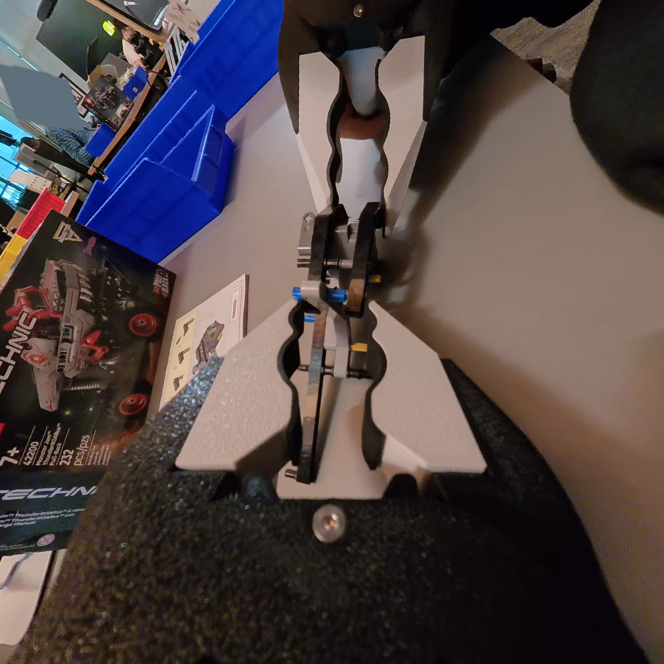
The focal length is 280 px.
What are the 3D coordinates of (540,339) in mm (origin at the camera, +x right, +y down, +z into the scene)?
(97, 4, 129)

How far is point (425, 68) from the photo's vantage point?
151 mm

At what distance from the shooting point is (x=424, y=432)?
71 mm

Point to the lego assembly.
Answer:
[334,287]

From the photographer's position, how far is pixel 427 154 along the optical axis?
213mm

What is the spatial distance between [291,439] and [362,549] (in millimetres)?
31

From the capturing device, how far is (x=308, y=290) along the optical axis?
0.125m

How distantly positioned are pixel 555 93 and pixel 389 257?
0.448 feet

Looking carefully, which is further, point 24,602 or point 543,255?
point 24,602

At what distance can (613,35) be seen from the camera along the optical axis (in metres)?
0.133

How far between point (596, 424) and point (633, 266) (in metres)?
0.070

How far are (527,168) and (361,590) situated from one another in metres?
0.213

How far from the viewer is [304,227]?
0.505 ft

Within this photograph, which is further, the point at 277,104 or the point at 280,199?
the point at 277,104

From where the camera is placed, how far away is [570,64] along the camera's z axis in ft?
3.398

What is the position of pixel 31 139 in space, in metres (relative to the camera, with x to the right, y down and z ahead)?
(-2.811, -1.804, 2.607)

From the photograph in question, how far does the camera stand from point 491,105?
19.6 centimetres

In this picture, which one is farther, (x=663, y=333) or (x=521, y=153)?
(x=521, y=153)
